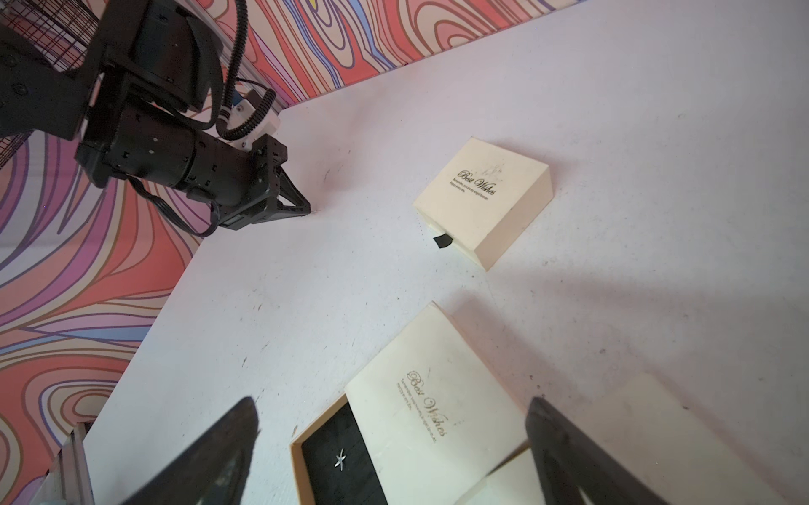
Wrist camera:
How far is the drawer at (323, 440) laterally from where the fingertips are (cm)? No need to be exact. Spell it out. five centimetres left
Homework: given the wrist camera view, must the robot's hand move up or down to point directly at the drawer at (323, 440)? down
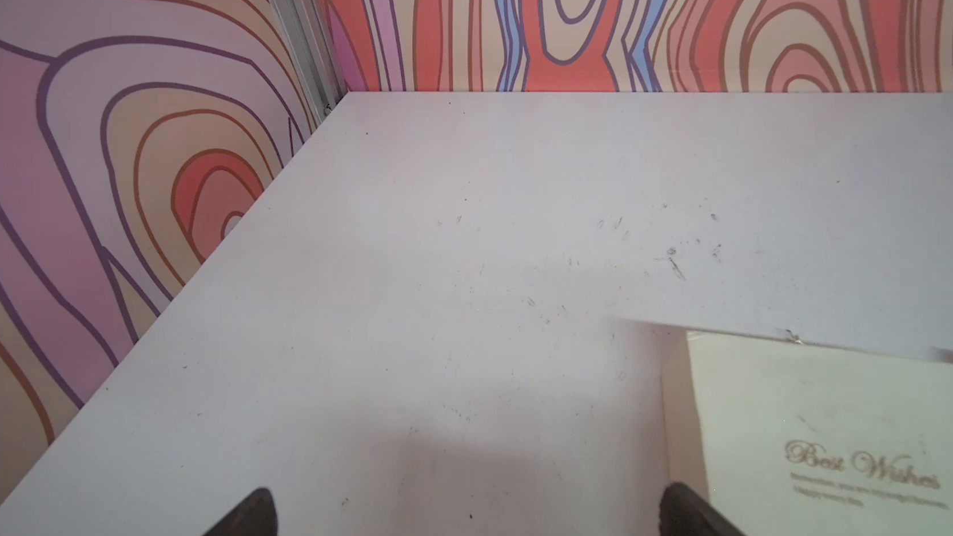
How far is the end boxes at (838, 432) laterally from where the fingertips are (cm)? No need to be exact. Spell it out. twelve centimetres right
